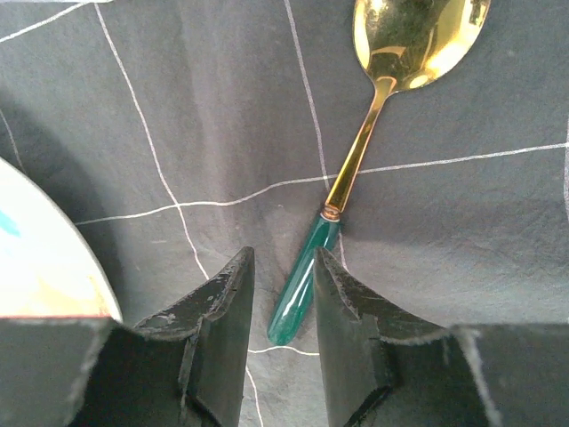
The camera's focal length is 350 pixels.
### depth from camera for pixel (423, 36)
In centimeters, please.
That's 11.6 centimeters.

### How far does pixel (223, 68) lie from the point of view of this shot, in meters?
About 0.143 meters from the camera.

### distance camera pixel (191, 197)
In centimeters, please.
Pixel (191, 197) sits about 17.5 centimeters away.

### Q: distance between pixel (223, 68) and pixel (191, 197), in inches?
Roughly 2.6 inches in a straight line.

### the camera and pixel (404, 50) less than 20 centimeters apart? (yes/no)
yes

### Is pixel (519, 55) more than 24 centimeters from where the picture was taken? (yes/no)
no

